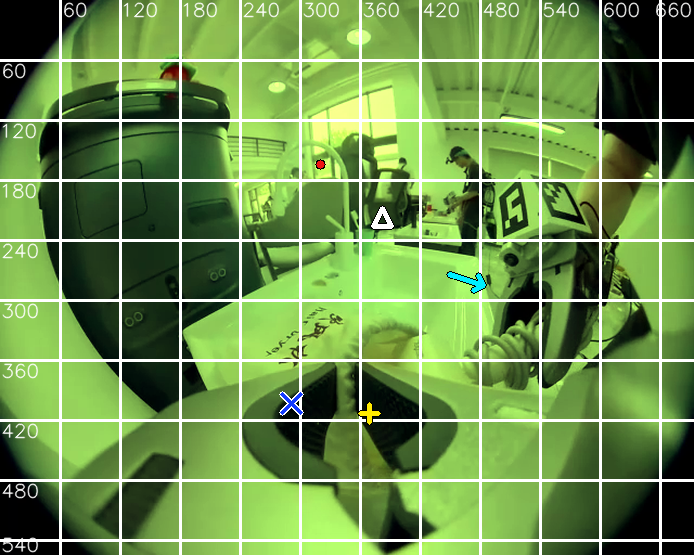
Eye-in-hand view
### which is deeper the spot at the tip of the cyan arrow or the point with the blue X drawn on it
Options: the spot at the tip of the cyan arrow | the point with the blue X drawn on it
the spot at the tip of the cyan arrow

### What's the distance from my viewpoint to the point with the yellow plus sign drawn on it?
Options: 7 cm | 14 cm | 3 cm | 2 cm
7 cm

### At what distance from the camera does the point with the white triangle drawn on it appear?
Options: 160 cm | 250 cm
160 cm

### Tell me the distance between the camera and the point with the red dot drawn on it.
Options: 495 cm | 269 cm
495 cm

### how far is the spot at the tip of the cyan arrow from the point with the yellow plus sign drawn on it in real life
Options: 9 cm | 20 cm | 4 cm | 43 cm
43 cm

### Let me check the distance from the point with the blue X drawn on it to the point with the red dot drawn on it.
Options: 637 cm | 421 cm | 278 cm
637 cm

